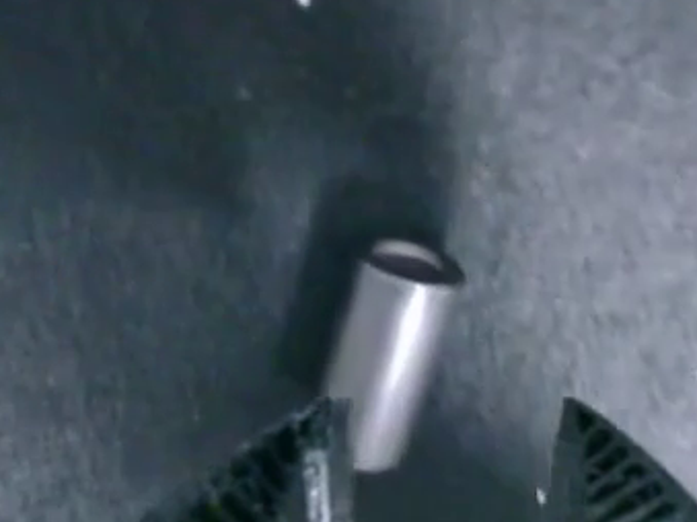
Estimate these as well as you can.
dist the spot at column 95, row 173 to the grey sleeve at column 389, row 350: 0.055 meters.
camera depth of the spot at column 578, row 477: 0.112 meters.
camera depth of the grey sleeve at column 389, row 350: 0.145 meters.
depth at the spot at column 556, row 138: 0.142 meters.
